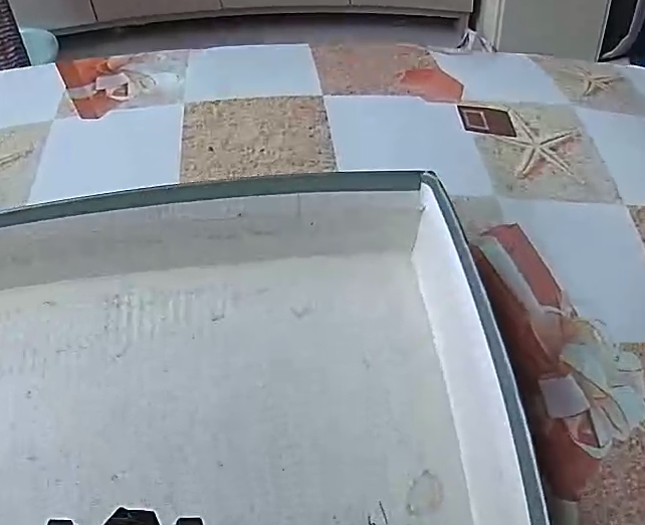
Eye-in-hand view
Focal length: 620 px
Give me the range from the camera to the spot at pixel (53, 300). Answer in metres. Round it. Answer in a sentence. The distance between the lens and the spot at pixel (53, 300) is 0.20 m.
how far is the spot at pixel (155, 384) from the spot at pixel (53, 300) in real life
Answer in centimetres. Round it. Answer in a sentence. The distance separating the spot at pixel (53, 300) and the spot at pixel (155, 384) is roughly 5 cm.
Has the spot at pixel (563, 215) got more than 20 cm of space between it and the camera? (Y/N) Y.
